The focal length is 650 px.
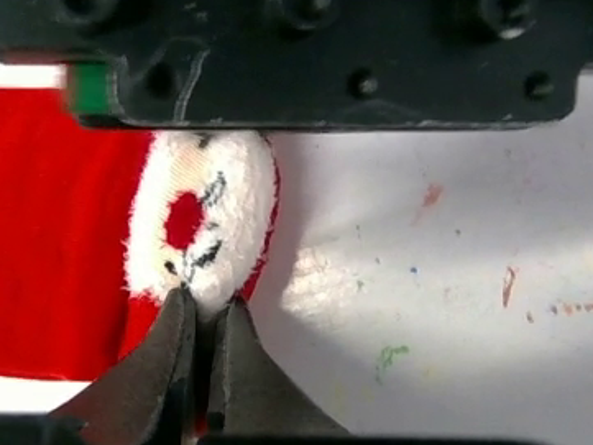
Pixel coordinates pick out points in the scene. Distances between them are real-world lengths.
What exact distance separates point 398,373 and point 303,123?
0.104 meters

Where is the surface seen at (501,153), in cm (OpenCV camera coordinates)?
(4.8, -1.6, 15.6)

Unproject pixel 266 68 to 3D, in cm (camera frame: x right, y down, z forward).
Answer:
(-0.3, -1.5, 6.1)

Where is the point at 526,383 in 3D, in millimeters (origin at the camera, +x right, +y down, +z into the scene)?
(51, 36, 149)

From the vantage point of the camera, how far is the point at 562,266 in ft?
0.494

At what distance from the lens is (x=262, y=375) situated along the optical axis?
93mm

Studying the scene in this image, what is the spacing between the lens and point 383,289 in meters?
0.157

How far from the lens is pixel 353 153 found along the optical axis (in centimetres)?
16.3

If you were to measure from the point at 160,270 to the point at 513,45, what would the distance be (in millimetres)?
100

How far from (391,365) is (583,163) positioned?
64 mm

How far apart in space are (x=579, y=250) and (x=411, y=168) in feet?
0.137

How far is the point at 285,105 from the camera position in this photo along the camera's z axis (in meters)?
0.062

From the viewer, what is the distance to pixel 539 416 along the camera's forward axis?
0.482 feet

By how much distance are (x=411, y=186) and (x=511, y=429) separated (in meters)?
0.060

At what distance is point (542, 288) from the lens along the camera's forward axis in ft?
0.494

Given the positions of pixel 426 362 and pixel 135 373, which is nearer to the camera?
pixel 135 373

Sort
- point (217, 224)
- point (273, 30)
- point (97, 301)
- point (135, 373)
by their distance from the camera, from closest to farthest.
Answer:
point (273, 30)
point (135, 373)
point (217, 224)
point (97, 301)

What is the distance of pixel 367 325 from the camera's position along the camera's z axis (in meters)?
0.156

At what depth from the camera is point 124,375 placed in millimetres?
91

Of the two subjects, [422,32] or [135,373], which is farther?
[135,373]

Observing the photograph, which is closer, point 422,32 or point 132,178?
point 422,32

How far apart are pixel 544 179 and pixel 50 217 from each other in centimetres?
12.5

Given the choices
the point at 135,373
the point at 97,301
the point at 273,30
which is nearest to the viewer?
the point at 273,30
